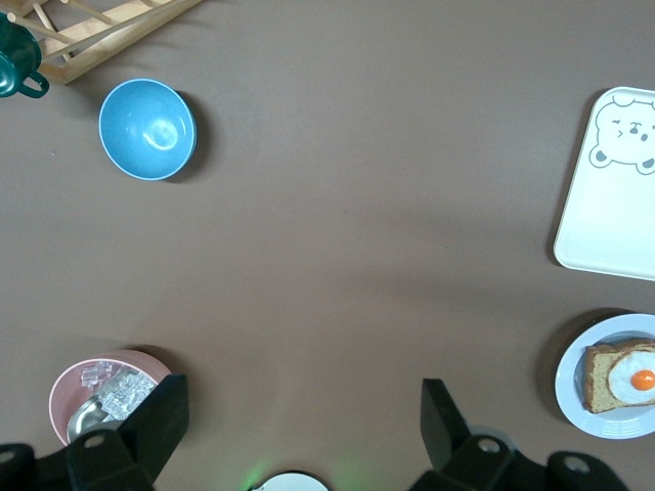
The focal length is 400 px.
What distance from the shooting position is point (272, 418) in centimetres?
69.7

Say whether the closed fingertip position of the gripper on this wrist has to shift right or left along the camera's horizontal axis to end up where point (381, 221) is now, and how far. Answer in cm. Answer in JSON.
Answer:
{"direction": "right", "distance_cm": 8.8}

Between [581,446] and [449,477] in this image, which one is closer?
[449,477]

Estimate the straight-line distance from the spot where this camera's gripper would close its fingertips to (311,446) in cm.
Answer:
61.6

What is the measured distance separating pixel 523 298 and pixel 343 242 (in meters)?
0.303

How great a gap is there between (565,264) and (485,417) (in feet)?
0.965

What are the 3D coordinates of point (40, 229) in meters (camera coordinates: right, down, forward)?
(-0.469, -0.033, 0.635)

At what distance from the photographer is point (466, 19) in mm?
547

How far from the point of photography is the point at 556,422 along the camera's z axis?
2.232 feet

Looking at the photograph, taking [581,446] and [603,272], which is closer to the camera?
[603,272]

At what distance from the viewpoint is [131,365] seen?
0.586 m

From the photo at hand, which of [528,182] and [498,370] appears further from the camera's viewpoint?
[498,370]

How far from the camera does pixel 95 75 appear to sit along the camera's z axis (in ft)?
1.904

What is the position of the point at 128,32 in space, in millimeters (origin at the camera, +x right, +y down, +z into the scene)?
(-282, -304, 548)

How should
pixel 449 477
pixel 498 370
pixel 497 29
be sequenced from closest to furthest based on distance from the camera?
pixel 449 477, pixel 497 29, pixel 498 370

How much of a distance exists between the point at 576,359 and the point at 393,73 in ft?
1.718

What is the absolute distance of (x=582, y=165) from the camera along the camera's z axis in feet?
1.907

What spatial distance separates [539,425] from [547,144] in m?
0.472

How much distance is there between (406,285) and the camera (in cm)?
63.5

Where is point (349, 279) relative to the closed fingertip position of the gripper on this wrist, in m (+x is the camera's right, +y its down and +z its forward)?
(0.040, -0.015, 0.471)

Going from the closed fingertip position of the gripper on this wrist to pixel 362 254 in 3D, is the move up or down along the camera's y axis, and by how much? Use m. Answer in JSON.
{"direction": "up", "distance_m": 0.056}

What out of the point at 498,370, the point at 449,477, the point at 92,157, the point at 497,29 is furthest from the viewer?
the point at 498,370

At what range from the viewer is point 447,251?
0.620m

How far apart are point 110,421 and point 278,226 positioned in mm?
404

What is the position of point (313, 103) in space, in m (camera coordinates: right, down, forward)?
(-0.025, -0.214, 0.578)

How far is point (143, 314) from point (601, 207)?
0.745 meters

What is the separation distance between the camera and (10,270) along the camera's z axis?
2.140ft
